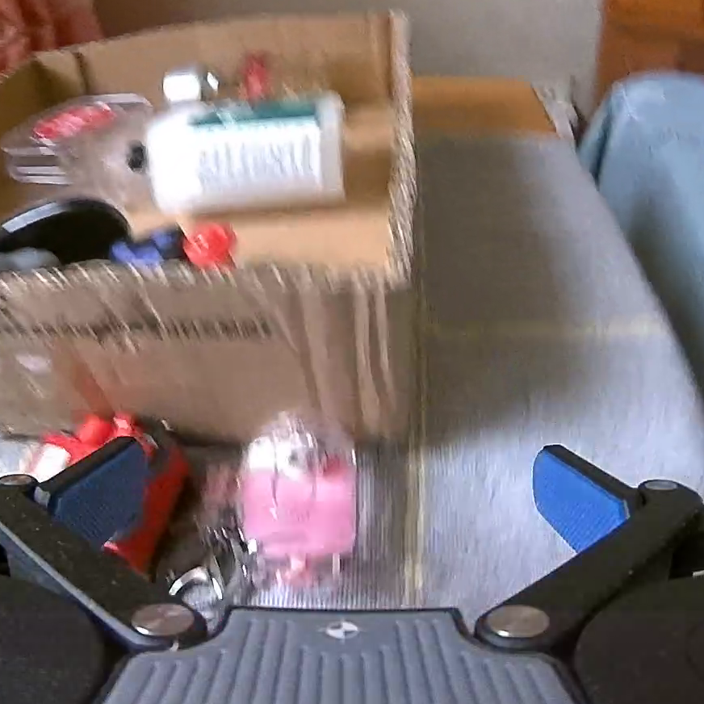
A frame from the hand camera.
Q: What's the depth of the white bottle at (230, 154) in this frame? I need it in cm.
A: 23.5
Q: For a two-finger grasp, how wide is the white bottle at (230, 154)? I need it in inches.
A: 1.8
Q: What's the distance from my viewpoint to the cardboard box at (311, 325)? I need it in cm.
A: 15.2
